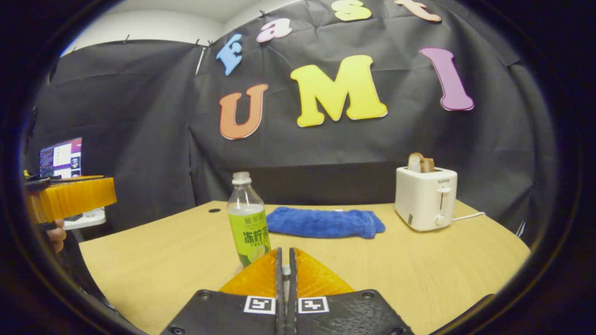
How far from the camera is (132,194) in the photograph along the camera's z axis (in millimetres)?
797

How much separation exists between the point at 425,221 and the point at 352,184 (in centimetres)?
35.6

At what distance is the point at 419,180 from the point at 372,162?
264mm

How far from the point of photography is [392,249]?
32.7cm

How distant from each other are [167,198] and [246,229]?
3.265 ft

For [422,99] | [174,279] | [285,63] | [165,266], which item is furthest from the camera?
[285,63]

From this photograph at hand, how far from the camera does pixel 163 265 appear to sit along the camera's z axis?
0.914 feet

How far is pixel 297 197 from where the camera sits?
81.5 centimetres

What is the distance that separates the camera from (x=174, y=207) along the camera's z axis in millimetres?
950

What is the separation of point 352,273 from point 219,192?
0.946 metres

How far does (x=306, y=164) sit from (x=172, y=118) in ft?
2.984

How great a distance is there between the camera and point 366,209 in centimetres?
63.7

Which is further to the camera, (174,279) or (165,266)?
(165,266)

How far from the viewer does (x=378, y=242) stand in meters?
0.373

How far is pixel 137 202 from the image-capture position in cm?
82.5

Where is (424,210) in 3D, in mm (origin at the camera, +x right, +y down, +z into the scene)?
(312, 108, 361)

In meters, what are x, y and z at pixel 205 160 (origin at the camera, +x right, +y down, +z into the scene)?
(-0.560, -0.061, 1.018)

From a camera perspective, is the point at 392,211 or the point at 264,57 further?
the point at 264,57

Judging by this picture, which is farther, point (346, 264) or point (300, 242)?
point (300, 242)

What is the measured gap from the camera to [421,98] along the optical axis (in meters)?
0.501

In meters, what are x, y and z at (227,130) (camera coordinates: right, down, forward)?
(-0.369, -0.230, 0.913)

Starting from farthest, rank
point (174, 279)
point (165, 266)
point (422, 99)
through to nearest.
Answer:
point (422, 99), point (165, 266), point (174, 279)

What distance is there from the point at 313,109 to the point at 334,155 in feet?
0.733
